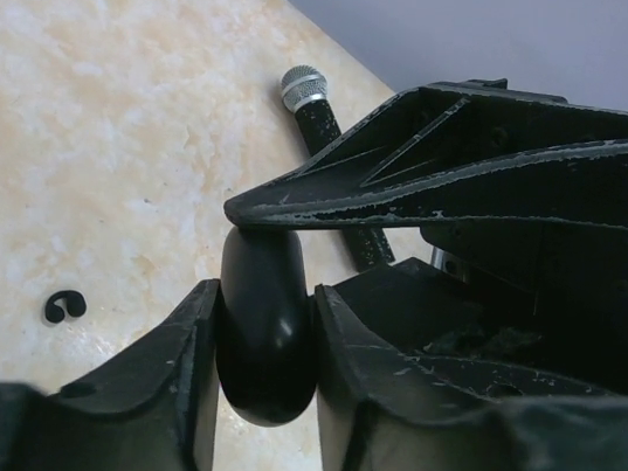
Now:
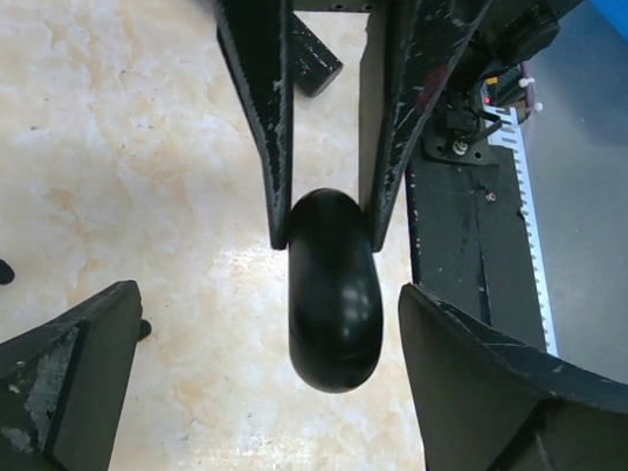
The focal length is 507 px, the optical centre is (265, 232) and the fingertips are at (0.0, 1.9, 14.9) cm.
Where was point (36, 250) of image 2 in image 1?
[109, 299]
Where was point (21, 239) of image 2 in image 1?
[101, 284]
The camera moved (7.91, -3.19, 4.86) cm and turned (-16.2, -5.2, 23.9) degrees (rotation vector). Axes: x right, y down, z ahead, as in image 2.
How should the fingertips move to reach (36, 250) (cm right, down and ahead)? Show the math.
Same point in image 1: (109, 299)
Lens distortion: small
Corrected for the turn = (109, 299) rotated by (16.2, 5.2, -23.9) degrees = (169, 205)
Shift in x = 169 - 36 = 133 px
Pixels from centre = 169 - 265 = -96 px
Depth = (focal length * move right - pixels from centre * move ahead) / shift = (507 * 7.91 - (-96) * 4.86) / 133 = (4010.37 - (-466.56)) / 133 = 4476.93 / 133 = 33.7 cm
Right of the camera = (x - centre x) * depth / focal length = (36 - 265) * 33.7 / 507 = -15.2 cm
Down from the camera = (y - centre y) * depth / focal length = (250 - 232) * 33.7 / 507 = 1.2 cm
Offset = (right, down, depth) - fingertips = (-15.2, 1.2, 33.7) - (0.0, 1.9, 14.9) = (-15.2, -0.7, 18.8) cm
Would closing now pinch that exact spot? no
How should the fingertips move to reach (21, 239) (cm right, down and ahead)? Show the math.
Same point in image 1: (101, 284)
Lens distortion: small
Corrected for the turn = (101, 284) rotated by (16.2, 5.2, -23.9) degrees = (155, 195)
Shift in x = 155 - 21 = 134 px
Pixels from centre = 155 - 265 = -110 px
Depth = (focal length * move right - pixels from centre * move ahead) / shift = (507 * 7.91 - (-110) * 4.86) / 134 = (4010.37 - (-534.6)) / 134 = 4544.97 / 134 = 33.9 cm
Right of the camera = (x - centre x) * depth / focal length = (21 - 265) * 33.9 / 507 = -16.3 cm
Down from the camera = (y - centre y) * depth / focal length = (239 - 232) * 33.9 / 507 = 0.5 cm
Offset = (right, down, depth) - fingertips = (-16.3, 0.5, 33.9) - (0.0, 1.9, 14.9) = (-16.3, -1.4, 19.0) cm
Would closing now pinch that exact spot? no
